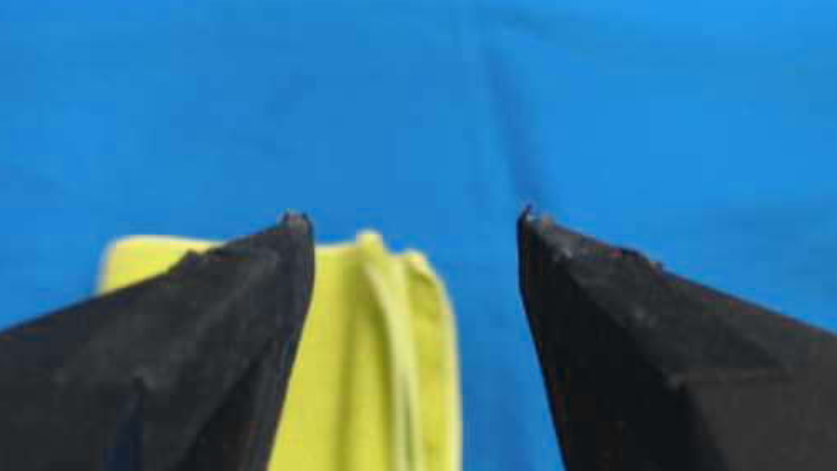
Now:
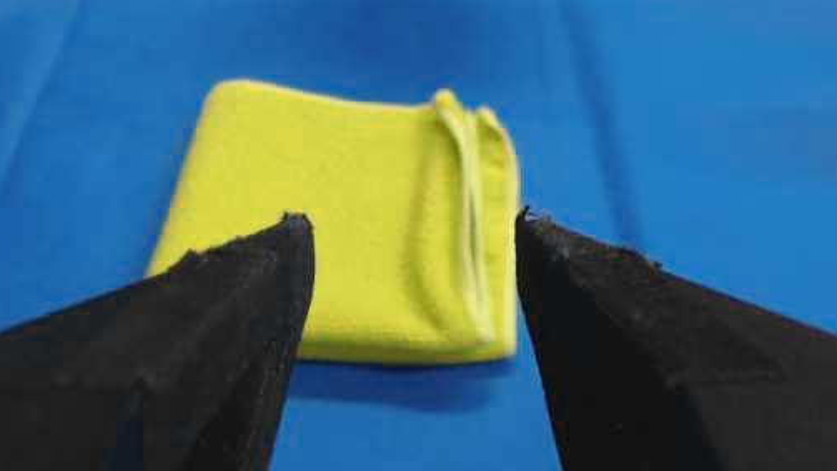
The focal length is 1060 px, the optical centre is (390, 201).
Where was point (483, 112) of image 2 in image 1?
[411, 256]
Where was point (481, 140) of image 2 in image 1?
[412, 290]
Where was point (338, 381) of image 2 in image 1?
out of view
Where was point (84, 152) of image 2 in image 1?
out of view
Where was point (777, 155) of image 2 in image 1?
[732, 267]
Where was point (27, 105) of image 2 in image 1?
out of view
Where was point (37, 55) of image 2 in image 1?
out of view
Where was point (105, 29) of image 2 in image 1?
out of view
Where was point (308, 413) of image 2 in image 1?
out of view
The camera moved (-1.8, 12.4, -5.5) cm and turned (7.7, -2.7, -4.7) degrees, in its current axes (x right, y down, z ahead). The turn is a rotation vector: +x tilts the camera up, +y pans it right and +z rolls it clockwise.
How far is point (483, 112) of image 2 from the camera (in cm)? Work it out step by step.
In image 1: (411, 256)
Lens distortion: small
With the camera's turn undone = (411, 256) rotated by (-7.7, 2.7, 4.7) degrees = (451, 404)
Shift in y = 404 - 112 = 292 px
Pixels from centre = 404 - 201 = 203 px
Depth = (focal length · move down - pixels from centre · move ahead) / shift = (1060 · 12.4 - 203 · (-5.5)) / 292 = (13144 - (-1116.5)) / 292 = 14260.5 / 292 = 48.8 cm
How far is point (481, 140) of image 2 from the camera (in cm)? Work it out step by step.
In image 1: (412, 290)
Lens distortion: small
With the camera's turn undone = (412, 290) rotated by (-7.7, 2.7, 4.7) degrees = (450, 440)
Shift in y = 440 - 140 = 300 px
Pixels from centre = 440 - 201 = 239 px
Depth = (focal length · move down - pixels from centre · move ahead) / shift = (1060 · 12.4 - 239 · (-5.5)) / 300 = (13144 - (-1314.5)) / 300 = 14458.5 / 300 = 48.2 cm
